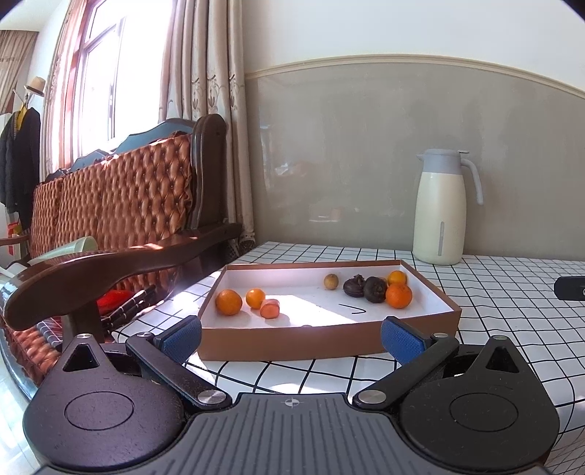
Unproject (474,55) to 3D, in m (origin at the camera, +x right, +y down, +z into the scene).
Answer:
(0.539, -0.587, 0.511)

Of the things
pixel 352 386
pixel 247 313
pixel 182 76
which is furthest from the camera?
pixel 182 76

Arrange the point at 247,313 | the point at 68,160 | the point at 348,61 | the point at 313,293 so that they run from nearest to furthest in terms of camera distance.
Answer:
1. the point at 247,313
2. the point at 313,293
3. the point at 348,61
4. the point at 68,160

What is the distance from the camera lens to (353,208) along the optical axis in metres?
0.768

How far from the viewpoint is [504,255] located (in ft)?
2.076

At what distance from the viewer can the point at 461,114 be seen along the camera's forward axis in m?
0.583

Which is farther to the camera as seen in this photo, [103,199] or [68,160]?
[68,160]

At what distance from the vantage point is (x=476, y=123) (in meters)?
0.574

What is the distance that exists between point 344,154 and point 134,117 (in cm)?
112.0

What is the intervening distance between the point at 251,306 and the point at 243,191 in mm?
499

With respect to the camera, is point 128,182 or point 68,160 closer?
point 128,182

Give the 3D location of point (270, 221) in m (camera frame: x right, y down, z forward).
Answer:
(-0.073, -0.099, 0.871)

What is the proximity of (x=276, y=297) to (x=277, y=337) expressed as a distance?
0.171 meters

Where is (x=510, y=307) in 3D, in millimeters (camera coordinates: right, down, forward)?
(384, 96, 363)

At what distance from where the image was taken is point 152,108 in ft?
3.422

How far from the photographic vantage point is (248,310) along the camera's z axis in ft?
1.371

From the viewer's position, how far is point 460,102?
57.2 centimetres

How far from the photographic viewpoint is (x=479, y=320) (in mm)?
344

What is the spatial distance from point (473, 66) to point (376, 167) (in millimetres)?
459

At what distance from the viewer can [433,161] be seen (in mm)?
552

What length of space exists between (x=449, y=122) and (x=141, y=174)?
944 mm

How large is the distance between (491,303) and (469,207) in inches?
14.27
